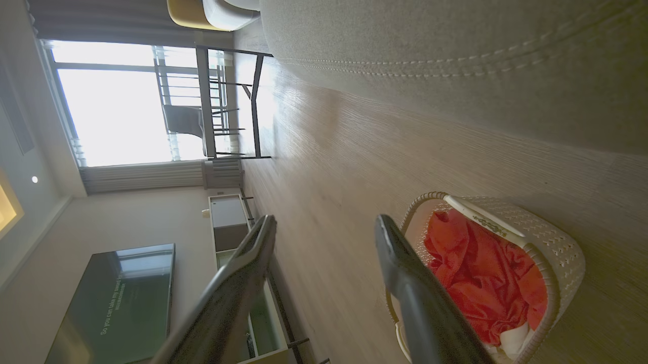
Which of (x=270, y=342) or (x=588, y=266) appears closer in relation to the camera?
(x=588, y=266)

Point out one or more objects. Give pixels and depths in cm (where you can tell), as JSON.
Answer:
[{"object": "blown-out window", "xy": [117, 106]}, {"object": "wood floor", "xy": [304, 152], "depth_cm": 132.9}]

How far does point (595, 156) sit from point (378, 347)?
2.756 feet

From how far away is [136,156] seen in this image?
3792 millimetres

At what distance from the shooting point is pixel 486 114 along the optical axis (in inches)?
6.38

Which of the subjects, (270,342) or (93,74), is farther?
(93,74)

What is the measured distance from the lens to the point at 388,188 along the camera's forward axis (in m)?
0.712

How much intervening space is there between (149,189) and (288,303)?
10.885ft

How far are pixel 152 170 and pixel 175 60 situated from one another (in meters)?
1.677

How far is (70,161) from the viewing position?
3.381 meters

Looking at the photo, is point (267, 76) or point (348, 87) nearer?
point (348, 87)

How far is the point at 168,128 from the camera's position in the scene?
3456mm

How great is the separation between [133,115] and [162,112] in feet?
1.267

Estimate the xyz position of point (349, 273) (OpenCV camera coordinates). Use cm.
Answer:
(10.6, 37.3, 100.1)

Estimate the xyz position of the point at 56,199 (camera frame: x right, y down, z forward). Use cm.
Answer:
(-379.9, 27.0, 340.8)

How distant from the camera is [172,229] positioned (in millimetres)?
3303

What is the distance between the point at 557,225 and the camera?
1.157 feet

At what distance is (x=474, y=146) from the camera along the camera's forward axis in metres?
0.460
